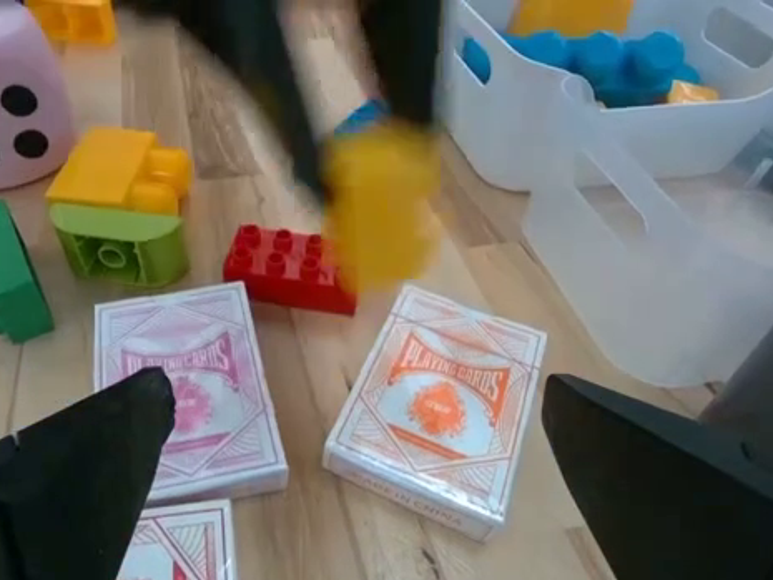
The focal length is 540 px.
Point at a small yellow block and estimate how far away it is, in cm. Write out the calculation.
Location: (125, 173)
Endpoints: (65, 163), (189, 176)
Span in the image = √((189 − 65)² + (176 − 163)²) = 125 px
Real span ≈ 6.2 cm
Distance from the camera = focal length × real span ÷ span in the image = 540 × 6.2 ÷ 125 = 26.8 cm
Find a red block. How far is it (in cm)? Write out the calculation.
Location: (283, 271)
Endpoints: (286, 304), (297, 235)
Span in the image = √((297 − 286)² + (304 − 235)²) = 70 px
Real span ≈ 3.5 cm
Distance from the camera = focal length × real span ÷ span in the image = 540 × 3.5 ÷ 70 = 27.0 cm
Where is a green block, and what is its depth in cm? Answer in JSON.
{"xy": [2, 276], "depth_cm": 22.4}
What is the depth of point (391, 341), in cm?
22.7
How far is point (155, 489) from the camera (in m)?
0.181
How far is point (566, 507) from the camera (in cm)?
20.3
